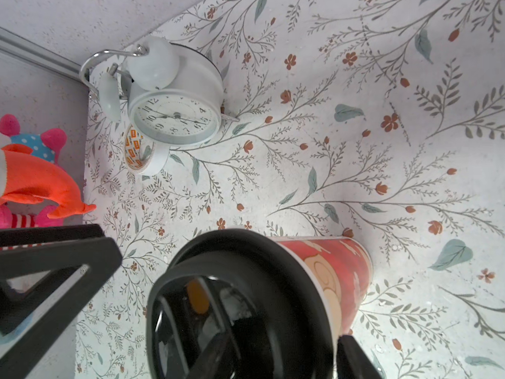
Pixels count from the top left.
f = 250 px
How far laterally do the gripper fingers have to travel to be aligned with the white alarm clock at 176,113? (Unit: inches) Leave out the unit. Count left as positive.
5.3

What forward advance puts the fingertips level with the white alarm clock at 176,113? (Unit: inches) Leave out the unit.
10.1

